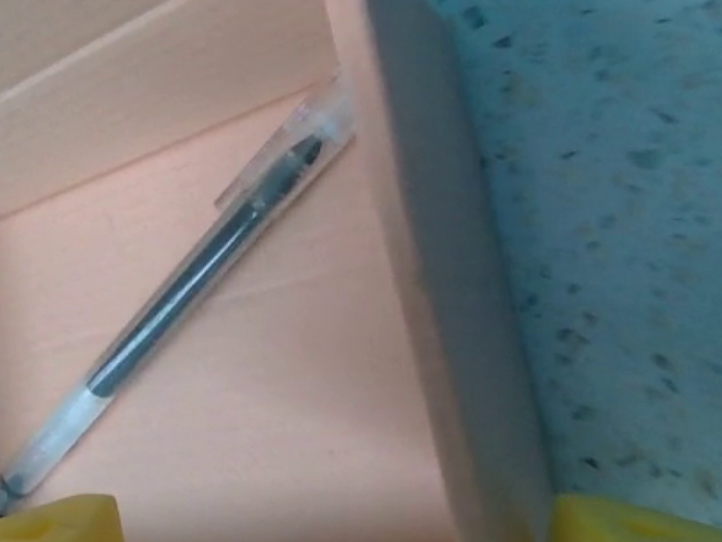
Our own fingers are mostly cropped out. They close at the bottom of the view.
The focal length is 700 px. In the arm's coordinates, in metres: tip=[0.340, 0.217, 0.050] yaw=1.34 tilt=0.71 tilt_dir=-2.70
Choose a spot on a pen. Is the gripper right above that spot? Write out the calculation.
Pen: pixel (313, 134)
Going straight down, the gripper lands at: (432, 473)
Offset right in the image ≈ -0.023 m
Offset up in the image ≈ 0.066 m
Image right, in the arm's axes = (cos(yaw), sin(yaw)) = (cos(1.34), sin(1.34)) = (0.229, 0.973)
Image up, in the arm's axes = (-sin(yaw), cos(yaw)) = (-0.973, 0.229)
Move = offset right · image right + offset up · image up = -0.023 · (0.229, 0.973) + 0.066 · (-0.973, 0.229) = (-0.069, -0.007) m
New position = tip + move = (0.340, 0.217) + (-0.069, -0.007) = (0.271, 0.210) m
Distance to move = √((-0.069)² + (-0.007)²) = 0.069 m
Lined up (within 0.02 m)? 0.069 ≥ 0.02, so no
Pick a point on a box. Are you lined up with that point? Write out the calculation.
Box: pixel (322, 462)
Going straight down, the gripper lands at: (432, 473)
Offset right in the image ≈ -0.023 m
Offset up in the image ≈ 0.000 m
Image right, in the arm's axes = (cos(yaw), sin(yaw)) = (cos(1.34), sin(1.34)) = (0.229, 0.973)
Image up, in the arm's axes = (-sin(yaw), cos(yaw)) = (-0.973, 0.229)
Move = offset right · image right + offset up · image up = -0.023 · (0.229, 0.973) + 0.000 · (-0.973, 0.229) = (-0.005, -0.022) m
New position = tip + move = (0.340, 0.217) + (-0.005, -0.022) = (0.335, 0.195) m
Distance to move = √((-0.005)² + (-0.022)²) = 0.023 m
Lined up (within 0.02 m)? 0.023 ≥ 0.02, so no
